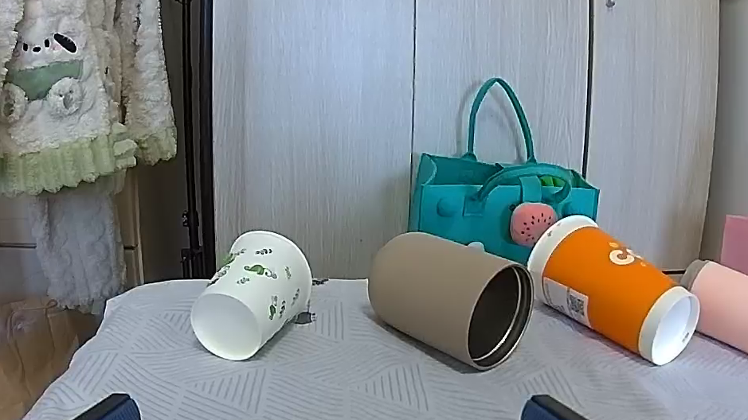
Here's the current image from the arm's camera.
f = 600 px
The orange cup at (585, 274) is placed, relative to the beige cup at (460, 299), to the right in this shot.
Looking at the image, the teal bag at (465, 199) is positioned relative to the orange cup at (585, 274) in this vertical direction: up.
the beige cup at (460, 299) is the destination; in depth from the camera, the teal bag at (465, 199) goes closer
Along the camera's depth axis, the teal bag at (465, 199) relative to the orange cup at (585, 274) is farther.
In this shot, the vertical image direction of the teal bag at (465, 199) with respect to the beige cup at (460, 299) is up.
